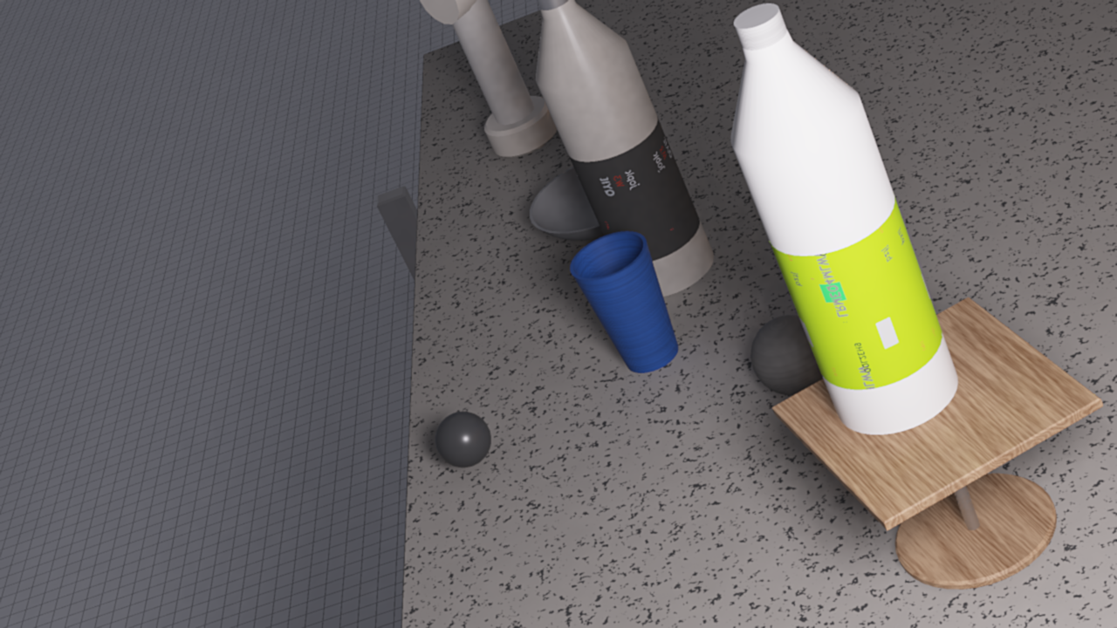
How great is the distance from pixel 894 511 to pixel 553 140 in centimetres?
99.8

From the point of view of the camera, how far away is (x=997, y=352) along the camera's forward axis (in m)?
1.467

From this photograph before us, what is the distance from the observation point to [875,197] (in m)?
1.356

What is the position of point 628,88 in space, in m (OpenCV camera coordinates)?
(0.062, -0.199, 1.843)

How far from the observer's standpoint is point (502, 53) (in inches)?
88.34

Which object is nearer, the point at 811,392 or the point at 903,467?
the point at 903,467

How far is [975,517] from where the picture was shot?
150.1 cm

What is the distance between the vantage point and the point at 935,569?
148.7 cm

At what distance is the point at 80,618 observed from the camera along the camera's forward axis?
3512 mm

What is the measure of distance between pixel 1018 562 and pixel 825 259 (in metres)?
0.274

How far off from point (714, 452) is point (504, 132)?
26.27 inches

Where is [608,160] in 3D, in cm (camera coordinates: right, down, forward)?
(4.5, -13.7, 186.3)

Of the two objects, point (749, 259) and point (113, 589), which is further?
point (113, 589)

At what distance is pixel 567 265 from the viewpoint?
2055 millimetres

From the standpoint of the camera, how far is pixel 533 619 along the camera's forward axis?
1.626 metres

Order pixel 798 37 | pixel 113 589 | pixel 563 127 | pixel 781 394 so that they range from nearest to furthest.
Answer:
pixel 781 394 → pixel 563 127 → pixel 798 37 → pixel 113 589

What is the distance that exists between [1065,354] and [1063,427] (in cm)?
27.0
